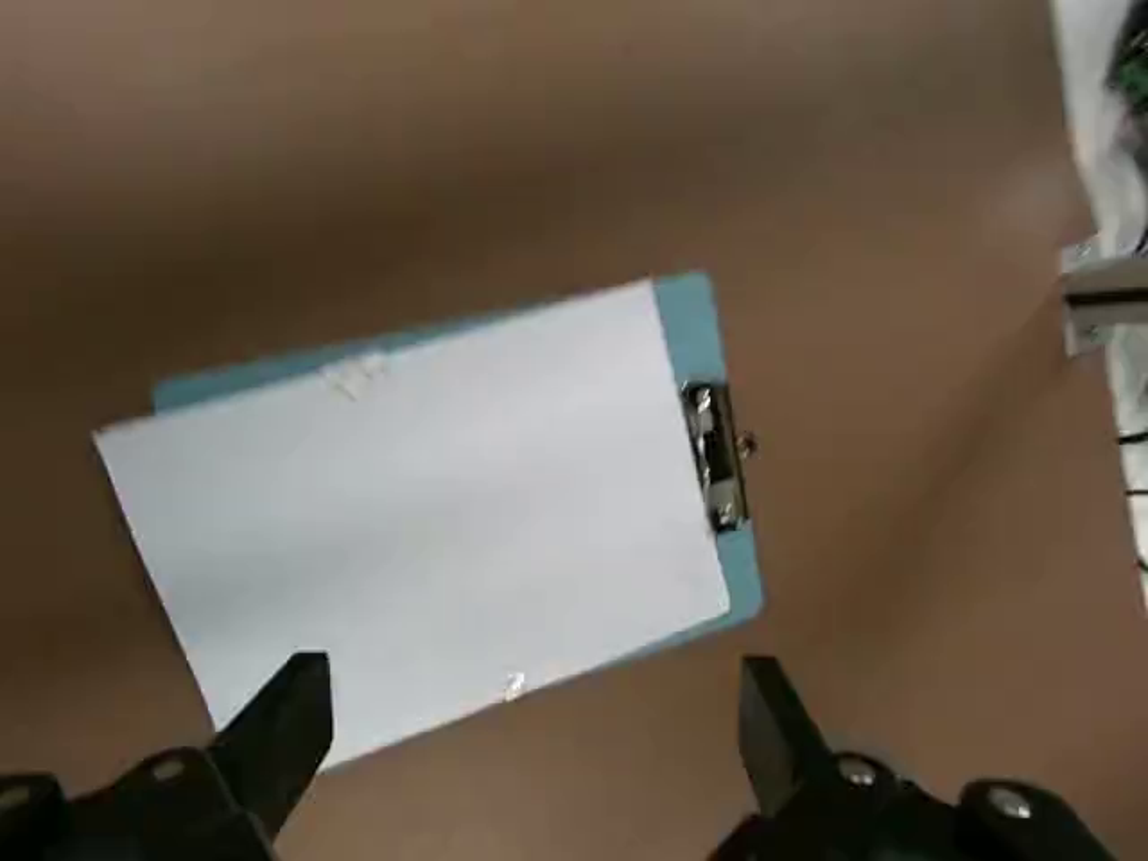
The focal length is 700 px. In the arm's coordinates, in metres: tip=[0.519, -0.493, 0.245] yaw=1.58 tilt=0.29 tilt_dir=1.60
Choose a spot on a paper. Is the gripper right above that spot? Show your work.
Paper: at (479, 528)
Spot straight below the gripper: (445, 481)
Error right in the image ≈ 0.019 m
Error up in the image ≈ -0.028 m
Image right, in the arm's axes = (cos(yaw), sin(yaw)) = (cos(1.58), sin(1.58)) = (-0.009, 1.000)
Image up, in the arm's axes = (-sin(yaw), cos(yaw)) = (-1.000, -0.009)
Move = error right * image right + error up * image up = 0.019 * (-0.009, 1.000) + (-0.028) * (-1.000, -0.009) = (0.028, 0.019) m
Target = tip + move = (0.519, -0.493) + (0.028, 0.019) = (0.547, -0.474) m
Distance to move = sqrt(0.028^2 + 0.019^2) = 0.034 m
Lined up (within 0.02 m)? 0.034 >= 0.02, so no
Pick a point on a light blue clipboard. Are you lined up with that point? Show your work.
Light blue clipboard: at (687, 305)
Spot straight below the gripper: (445, 481)
Error right in the image ≈ 0.146 m
Error up in the image ≈ 0.098 m
Image right, in the arm's axes = (cos(yaw), sin(yaw)) = (cos(1.58), sin(1.58)) = (-0.009, 1.000)
Image up, in the arm's axes = (-sin(yaw), cos(yaw)) = (-1.000, -0.009)
Move = error right * image right + error up * image up = 0.146 * (-0.009, 1.000) + 0.098 * (-1.000, -0.009) = (-0.099, 0.145) m
Target = tip + move = (0.519, -0.493) + (-0.099, 0.145) = (0.420, -0.348) m
Distance to move = sqrt((-0.099)^2 + 0.145^2) = 0.176 m
Lined up (within 0.02 m)? 0.176 >= 0.02, so no
